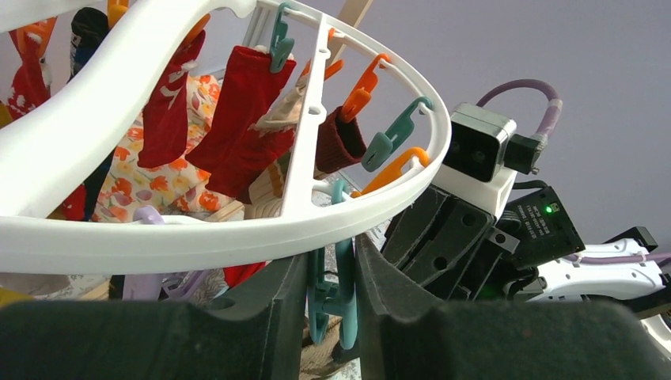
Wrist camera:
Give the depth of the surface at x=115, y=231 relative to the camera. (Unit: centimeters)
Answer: 8.7 centimeters.
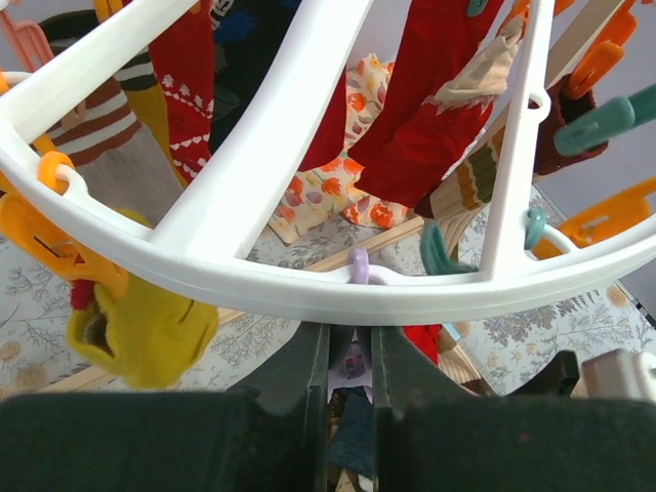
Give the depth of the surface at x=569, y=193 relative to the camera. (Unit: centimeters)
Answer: 80.8 centimeters.
